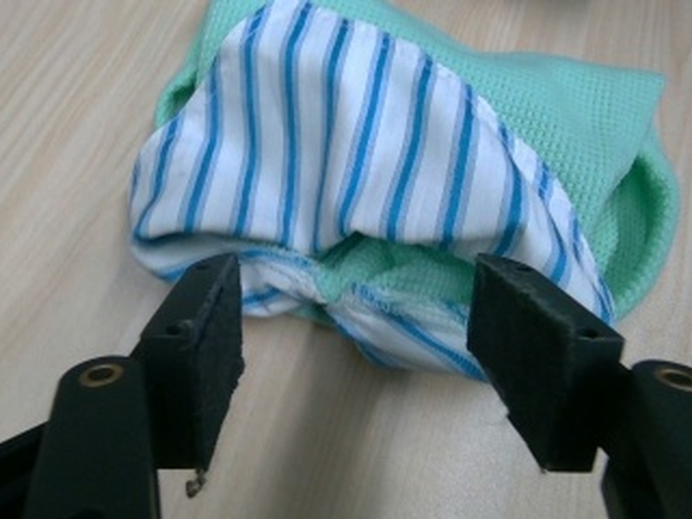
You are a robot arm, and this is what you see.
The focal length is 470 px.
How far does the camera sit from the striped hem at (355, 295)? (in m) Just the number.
0.133
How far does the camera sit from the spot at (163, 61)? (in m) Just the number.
0.180
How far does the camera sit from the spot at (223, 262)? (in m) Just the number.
0.095
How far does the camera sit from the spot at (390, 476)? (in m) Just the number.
0.136
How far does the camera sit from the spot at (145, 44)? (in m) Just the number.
0.182
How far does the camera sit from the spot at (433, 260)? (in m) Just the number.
0.134
